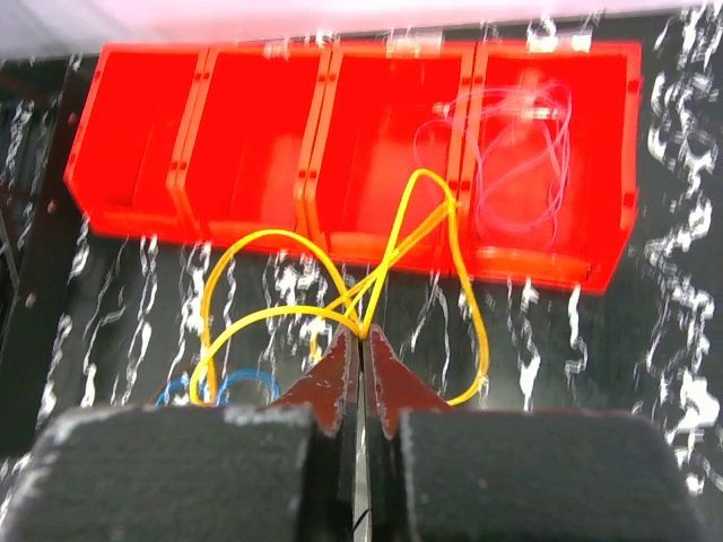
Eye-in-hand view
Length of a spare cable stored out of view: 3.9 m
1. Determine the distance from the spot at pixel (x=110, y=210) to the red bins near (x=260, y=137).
About 6.5 in
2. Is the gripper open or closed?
Closed on the yellow cord
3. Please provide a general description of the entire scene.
A row of red open-topped bins stands on a black surface with white marble-like veining. Pink strands lie in the rightmost bin, while a gripper in the foreground is positioned at a looped yellow cord. A blue looped strand is partly visible near the lower left.
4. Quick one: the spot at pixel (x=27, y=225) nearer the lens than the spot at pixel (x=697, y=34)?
Nope
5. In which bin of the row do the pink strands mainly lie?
In the rightmost bin
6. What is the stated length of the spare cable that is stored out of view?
The stated length of the spare cable is 3.9 m.
